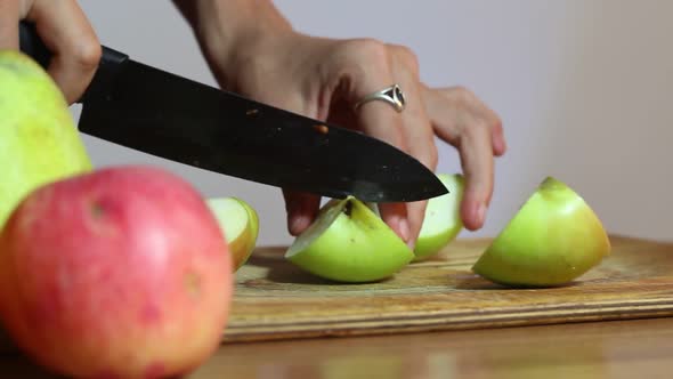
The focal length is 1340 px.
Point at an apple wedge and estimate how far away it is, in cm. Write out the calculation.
Location: (546, 241)
Edge pixels: (481, 275), (594, 214)
Size in the image = √((594 − 481)² + (275 − 214)²) = 128 px
Real size ≈ 5.3 cm
Depth = focal length × real size / size in the image = 1340 × 5.3 / 128 = 55.5 cm
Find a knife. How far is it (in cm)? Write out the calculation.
Location: (238, 135)
Edge pixels: (23, 49), (444, 193)
Size in the image = √((444 − 23)² + (193 − 49)²) = 445 px
Real size ≈ 19.1 cm
Depth = focal length × real size / size in the image = 1340 × 19.1 / 445 = 57.5 cm
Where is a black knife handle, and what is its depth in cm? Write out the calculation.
Location: (100, 74)
Edge pixels: (19, 38), (113, 79)
Size in the image = √((113 − 19)² + (79 − 38)²) = 103 px
Real size ≈ 4.2 cm
Depth = focal length × real size / size in the image = 1340 × 4.2 / 103 = 54.6 cm
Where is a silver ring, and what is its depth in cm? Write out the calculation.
Location: (387, 97)
Edge pixels: (355, 104), (404, 97)
Size in the image = √((404 − 355)² + (104 − 97)²) = 49 px
Real size ≈ 2.4 cm
Depth = focal length × real size / size in the image = 1340 × 2.4 / 49 = 65.6 cm
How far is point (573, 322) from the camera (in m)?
0.51
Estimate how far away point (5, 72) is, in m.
0.44
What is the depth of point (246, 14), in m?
0.74
